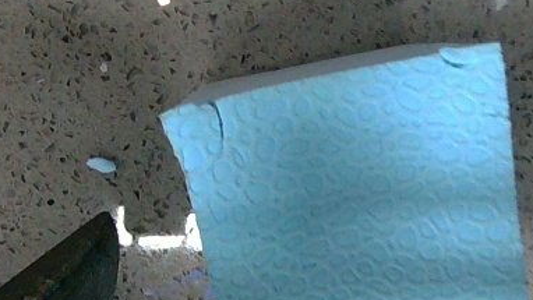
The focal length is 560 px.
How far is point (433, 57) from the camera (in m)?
0.095
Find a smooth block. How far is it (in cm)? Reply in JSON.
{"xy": [353, 183], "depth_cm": 9.7}
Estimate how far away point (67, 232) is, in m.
0.154
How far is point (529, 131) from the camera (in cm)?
16.2
